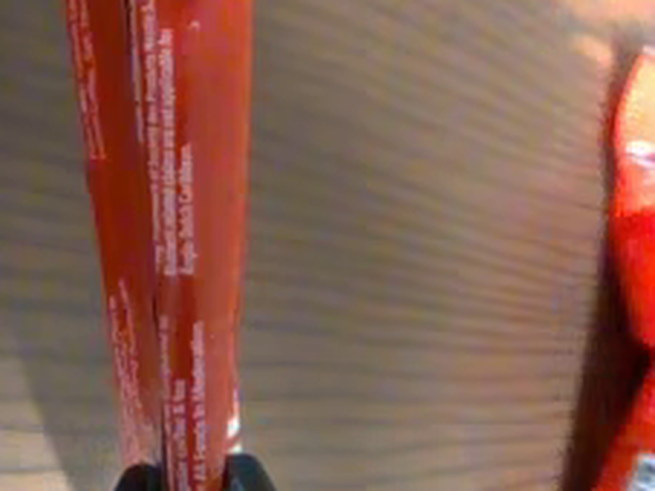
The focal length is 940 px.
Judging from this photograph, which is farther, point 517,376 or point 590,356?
point 590,356

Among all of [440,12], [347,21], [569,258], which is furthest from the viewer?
[569,258]

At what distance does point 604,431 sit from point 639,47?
10.7cm

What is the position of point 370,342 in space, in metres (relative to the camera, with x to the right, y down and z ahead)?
(0.007, 0.018, 0.183)

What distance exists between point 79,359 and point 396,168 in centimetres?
7.9

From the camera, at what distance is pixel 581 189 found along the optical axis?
0.251 m

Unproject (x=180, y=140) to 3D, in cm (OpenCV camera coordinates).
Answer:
(-1.1, -0.8, 6.8)

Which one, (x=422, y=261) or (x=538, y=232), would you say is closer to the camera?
(x=422, y=261)

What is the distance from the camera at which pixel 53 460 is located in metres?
0.126

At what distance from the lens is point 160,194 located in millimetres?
69

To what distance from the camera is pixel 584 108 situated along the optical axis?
0.248m

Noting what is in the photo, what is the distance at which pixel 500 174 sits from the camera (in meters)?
0.216

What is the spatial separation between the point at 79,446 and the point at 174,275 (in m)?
0.069

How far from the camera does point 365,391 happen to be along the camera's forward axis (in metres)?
0.184

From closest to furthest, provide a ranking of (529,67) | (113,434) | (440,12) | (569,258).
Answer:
(113,434)
(440,12)
(529,67)
(569,258)

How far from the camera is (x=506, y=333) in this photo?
0.227m

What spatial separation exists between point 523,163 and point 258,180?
0.298ft

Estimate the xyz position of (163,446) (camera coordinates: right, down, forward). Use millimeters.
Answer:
(-13, 16, 74)

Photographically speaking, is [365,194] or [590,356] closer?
[365,194]

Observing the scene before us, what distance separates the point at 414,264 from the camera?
192 mm

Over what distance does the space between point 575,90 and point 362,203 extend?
0.297 feet

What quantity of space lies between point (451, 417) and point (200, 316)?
14.8 cm

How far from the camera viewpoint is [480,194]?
0.210m
